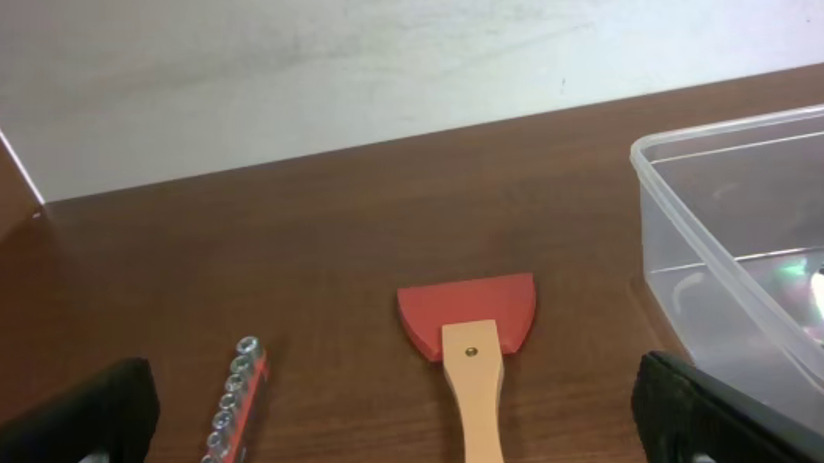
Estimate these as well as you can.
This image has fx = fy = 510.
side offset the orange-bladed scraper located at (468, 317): right: 4.5 cm
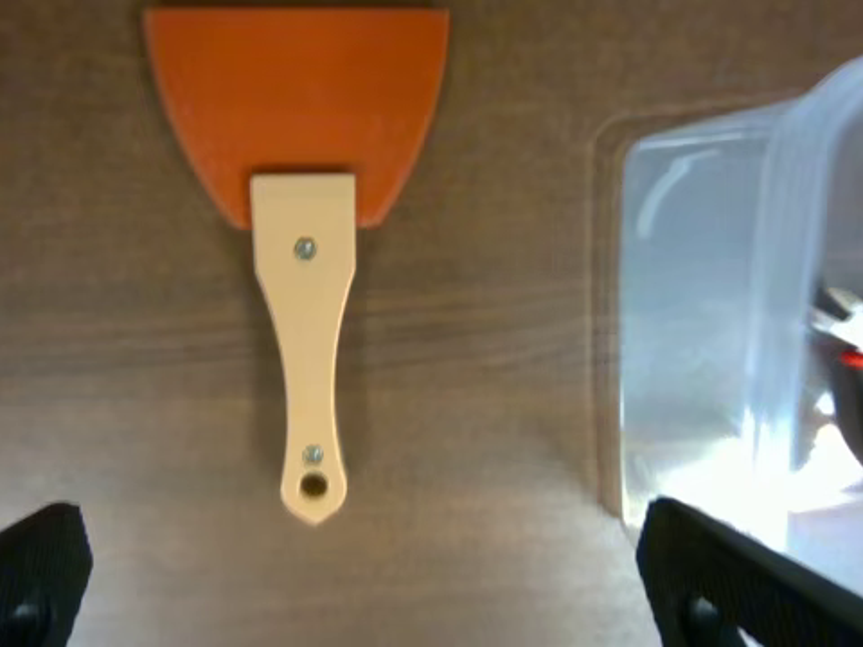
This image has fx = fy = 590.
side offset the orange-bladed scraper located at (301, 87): left: 2.1 cm
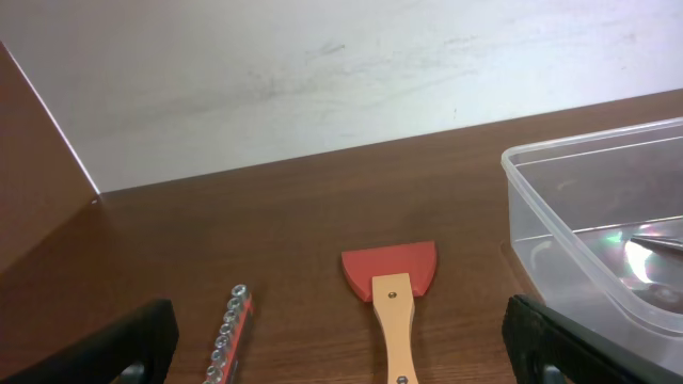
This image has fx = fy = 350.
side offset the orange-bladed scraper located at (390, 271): right: 4.5 cm
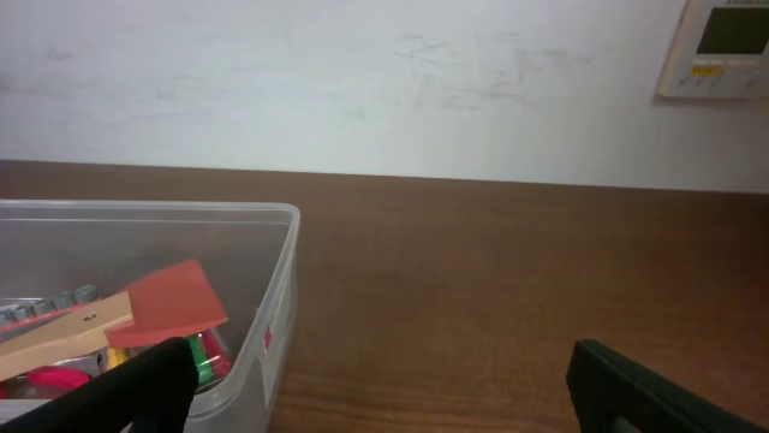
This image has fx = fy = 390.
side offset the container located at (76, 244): left: 26.5 cm
